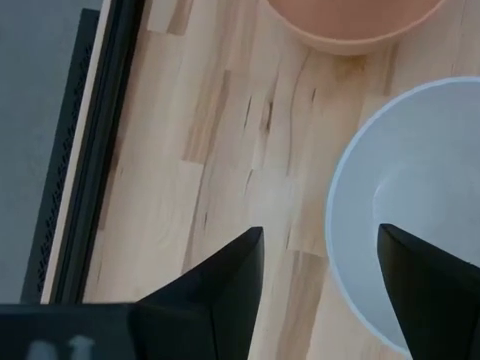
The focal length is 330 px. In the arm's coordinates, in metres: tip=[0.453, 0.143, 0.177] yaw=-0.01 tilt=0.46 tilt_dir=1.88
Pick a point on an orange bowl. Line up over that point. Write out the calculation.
Orange bowl: at (344, 26)
Spot straight below the gripper: (333, 221)
Gap right in the image ≈ 0.013 m
Gap up in the image ≈ 0.173 m
Image right, in the arm's axes = (cos(yaw), sin(yaw)) = (cos(-0.01), sin(-0.01)) = (1.000, -0.010)
Image up, in the arm's axes = (-sin(yaw), cos(yaw)) = (0.010, 1.000)
Move = gap right × image right + gap up × image up = 0.013 × (1.000, -0.010) + 0.173 × (0.010, 1.000) = (0.015, 0.173) m
New position = tip + move = (0.453, 0.143) + (0.015, 0.173) = (0.468, 0.316) m
Length of the move = √(0.015² + 0.173²) = 0.174 m
Lined up to begin with (within 0.02 m)? 0.174 ≥ 0.02, so no
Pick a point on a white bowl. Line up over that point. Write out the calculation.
White bowl: at (469, 168)
Spot straight below the gripper: (333, 221)
Gap right in the image ≈ 0.105 m
Gap up in the image ≈ 0.041 m
Image right, in the arm's axes = (cos(yaw), sin(yaw)) = (cos(-0.01), sin(-0.01)) = (1.000, -0.010)
Image up, in the arm's axes = (-sin(yaw), cos(yaw)) = (0.010, 1.000)
Move = gap right × image right + gap up × image up = 0.105 × (1.000, -0.010) + 0.041 × (0.010, 1.000) = (0.105, 0.040) m
New position = tip + move = (0.453, 0.143) + (0.105, 0.040) = (0.558, 0.183) m
Length of the move = √(0.105² + 0.040²) = 0.112 m
Lined up to begin with (within 0.02 m)? 0.112 ≥ 0.02, so no
